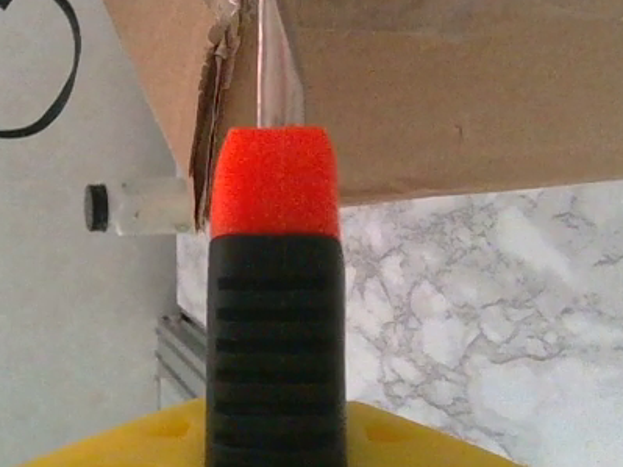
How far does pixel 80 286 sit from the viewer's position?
0.680 metres

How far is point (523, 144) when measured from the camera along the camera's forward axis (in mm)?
145

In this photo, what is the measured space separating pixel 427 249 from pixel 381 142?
18.9 cm

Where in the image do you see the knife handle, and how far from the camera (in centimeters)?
(272, 335), 6.5 centimeters

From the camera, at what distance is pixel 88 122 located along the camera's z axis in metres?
0.659

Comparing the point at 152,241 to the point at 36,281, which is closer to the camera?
the point at 36,281

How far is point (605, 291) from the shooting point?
0.746ft

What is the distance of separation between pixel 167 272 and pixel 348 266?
41.0 cm

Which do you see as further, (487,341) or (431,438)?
(487,341)

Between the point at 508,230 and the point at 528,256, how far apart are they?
0.047 ft

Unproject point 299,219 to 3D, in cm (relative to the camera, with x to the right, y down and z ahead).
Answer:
(-0.1, -0.2, 6.7)

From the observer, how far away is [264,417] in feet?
0.210

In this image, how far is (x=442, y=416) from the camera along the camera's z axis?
30.8cm

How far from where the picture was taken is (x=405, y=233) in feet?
1.058

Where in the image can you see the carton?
(525,5)

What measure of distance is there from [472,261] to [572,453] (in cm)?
8.5

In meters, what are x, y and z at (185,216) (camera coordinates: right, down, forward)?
(-0.116, -0.016, 0.556)

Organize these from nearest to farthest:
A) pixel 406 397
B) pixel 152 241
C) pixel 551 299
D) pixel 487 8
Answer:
1. pixel 487 8
2. pixel 551 299
3. pixel 406 397
4. pixel 152 241

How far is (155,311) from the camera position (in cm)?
73.0
